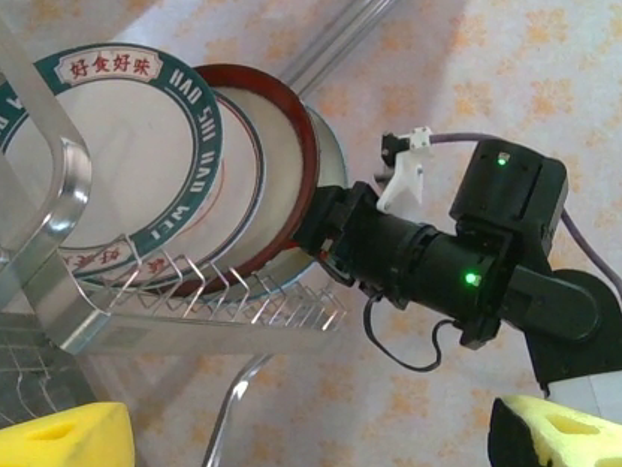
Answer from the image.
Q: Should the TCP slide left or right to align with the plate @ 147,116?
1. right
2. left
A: 2
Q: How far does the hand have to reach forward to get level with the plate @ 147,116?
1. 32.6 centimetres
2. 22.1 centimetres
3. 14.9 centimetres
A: 1
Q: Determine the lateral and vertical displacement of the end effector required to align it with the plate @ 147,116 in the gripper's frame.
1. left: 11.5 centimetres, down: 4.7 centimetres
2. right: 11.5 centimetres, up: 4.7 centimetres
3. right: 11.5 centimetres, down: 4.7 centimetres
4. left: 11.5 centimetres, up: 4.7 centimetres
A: 1
